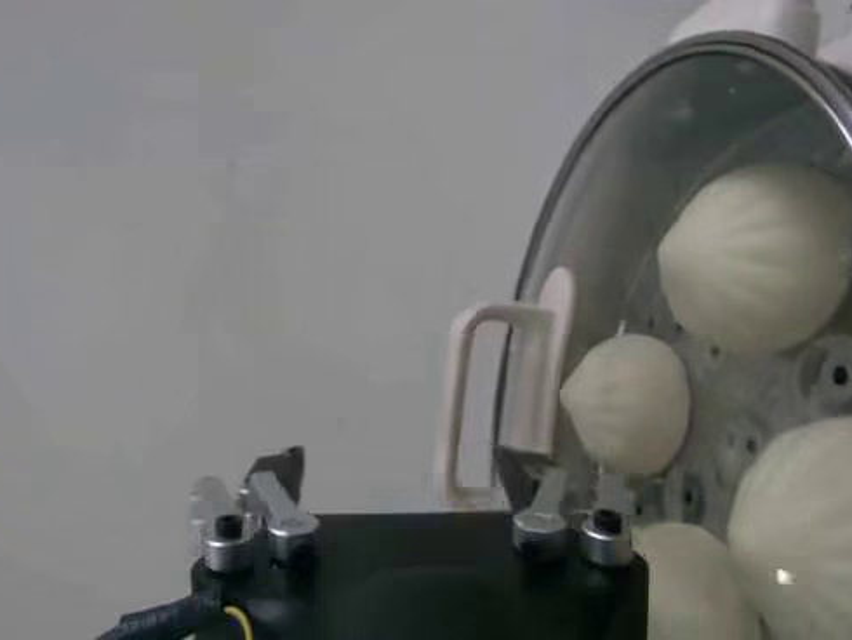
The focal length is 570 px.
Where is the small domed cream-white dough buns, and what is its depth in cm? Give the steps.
Position in the image: (757, 258)
Endpoints: (745, 354), (764, 166)
Span in the image = √((764 - 745)² + (354 - 166)²) = 189 px
Actual span ≈ 7.3 cm
Depth = focal length · actual span / span in the image = 570 · 7.3 / 189 = 22.0 cm
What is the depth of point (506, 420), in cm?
36.4
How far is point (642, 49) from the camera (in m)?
0.553
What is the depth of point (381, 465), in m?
0.559
